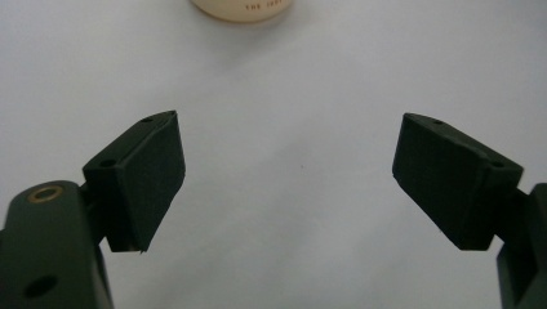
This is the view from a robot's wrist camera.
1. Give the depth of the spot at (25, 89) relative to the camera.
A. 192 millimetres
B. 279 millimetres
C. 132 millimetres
A
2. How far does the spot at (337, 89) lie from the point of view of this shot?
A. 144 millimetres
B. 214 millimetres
B
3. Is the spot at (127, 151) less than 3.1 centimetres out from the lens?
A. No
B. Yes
A
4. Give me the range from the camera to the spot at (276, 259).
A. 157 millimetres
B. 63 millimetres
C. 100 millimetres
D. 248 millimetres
A
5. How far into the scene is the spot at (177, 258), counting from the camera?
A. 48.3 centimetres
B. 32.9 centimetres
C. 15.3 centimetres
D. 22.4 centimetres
C
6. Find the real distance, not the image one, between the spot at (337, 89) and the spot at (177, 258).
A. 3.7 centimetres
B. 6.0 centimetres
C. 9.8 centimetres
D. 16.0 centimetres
D
